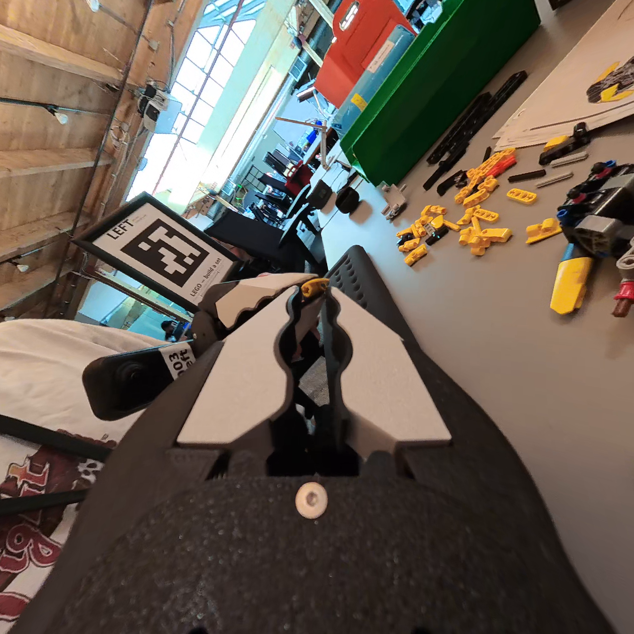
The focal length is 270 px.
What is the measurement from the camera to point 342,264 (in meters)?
0.41

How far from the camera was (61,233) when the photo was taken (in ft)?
14.79

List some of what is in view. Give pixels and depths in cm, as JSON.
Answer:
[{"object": "open booklet", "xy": [566, 96], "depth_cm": 24.3}, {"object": "green bin", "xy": [429, 96], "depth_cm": 39.2}, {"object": "grey table", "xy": [463, 343], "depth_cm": 19.4}, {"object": "black perforated panel", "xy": [360, 284], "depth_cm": 32.5}]

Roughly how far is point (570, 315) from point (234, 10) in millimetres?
7037

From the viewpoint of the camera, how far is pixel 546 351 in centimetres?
14.9

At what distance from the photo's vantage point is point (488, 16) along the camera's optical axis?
1.137 ft

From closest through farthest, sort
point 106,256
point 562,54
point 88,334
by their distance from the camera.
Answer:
point 562,54 → point 88,334 → point 106,256

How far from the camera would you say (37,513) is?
0.630 feet

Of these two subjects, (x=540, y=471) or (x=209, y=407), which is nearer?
(x=209, y=407)

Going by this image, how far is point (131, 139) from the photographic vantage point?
4.09 m

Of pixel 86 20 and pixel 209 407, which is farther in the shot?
pixel 86 20

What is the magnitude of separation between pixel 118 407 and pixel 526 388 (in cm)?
25.5

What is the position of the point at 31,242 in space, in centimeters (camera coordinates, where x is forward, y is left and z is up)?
(375.7, 403.7, 105.6)

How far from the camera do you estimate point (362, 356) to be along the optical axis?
0.290 feet

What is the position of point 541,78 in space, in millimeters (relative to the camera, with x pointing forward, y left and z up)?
(296, -249, 266)

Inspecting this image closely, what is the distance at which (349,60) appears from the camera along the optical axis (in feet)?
3.50

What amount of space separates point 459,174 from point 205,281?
2.022 ft

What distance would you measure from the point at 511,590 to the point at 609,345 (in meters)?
0.15
